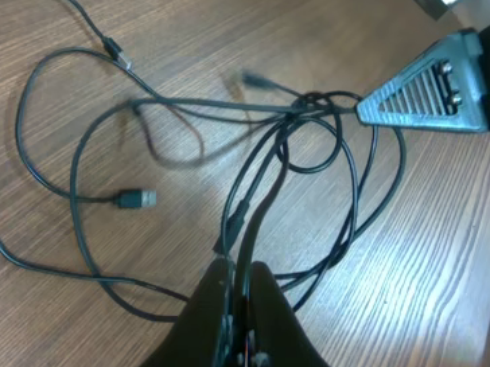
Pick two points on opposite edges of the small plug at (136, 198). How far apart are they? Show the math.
Real size ≈ 3.2 cm
Edges: (116, 198), (155, 198)
Size in the image = 155 - 116 = 39 px
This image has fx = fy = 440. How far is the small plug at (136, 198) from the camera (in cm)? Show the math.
Depth = focal length * real size / size in the image = 440 * 3.2 / 39 = 36.1 cm
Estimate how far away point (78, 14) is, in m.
0.379
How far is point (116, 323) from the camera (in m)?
0.304
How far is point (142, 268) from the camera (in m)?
0.329
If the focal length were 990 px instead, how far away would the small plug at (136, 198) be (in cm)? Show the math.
Depth = focal length * real size / size in the image = 990 * 3.2 / 39 = 81.2 cm
